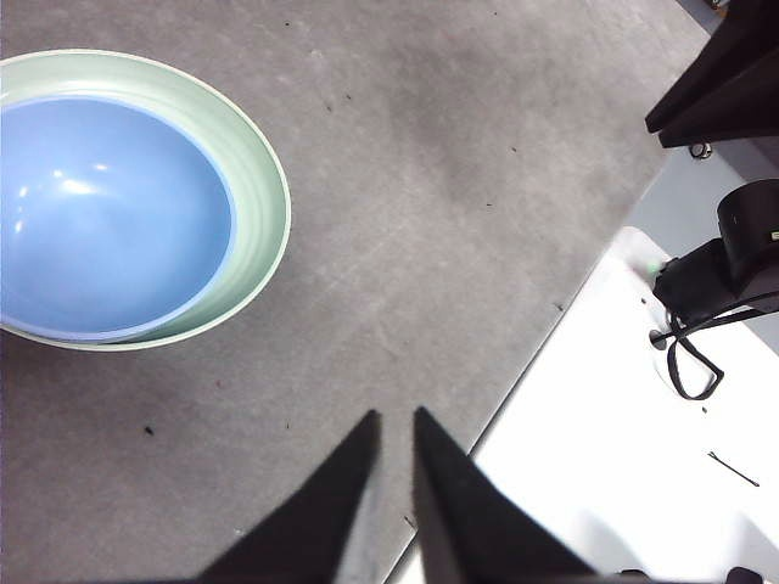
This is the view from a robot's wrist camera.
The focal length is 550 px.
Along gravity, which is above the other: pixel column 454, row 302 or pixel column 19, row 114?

Pixel column 19, row 114.

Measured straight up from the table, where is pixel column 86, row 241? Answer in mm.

Approx. 21 millimetres.

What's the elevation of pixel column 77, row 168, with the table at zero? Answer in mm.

Approx. 37 millimetres.

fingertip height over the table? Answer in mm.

Approx. 215 millimetres.

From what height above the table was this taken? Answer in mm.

Approx. 327 millimetres.

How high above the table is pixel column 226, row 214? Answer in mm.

Approx. 48 millimetres.

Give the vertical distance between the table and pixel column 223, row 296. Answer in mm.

Approx. 45 millimetres.

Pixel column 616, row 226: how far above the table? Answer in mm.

Approx. 0 millimetres.

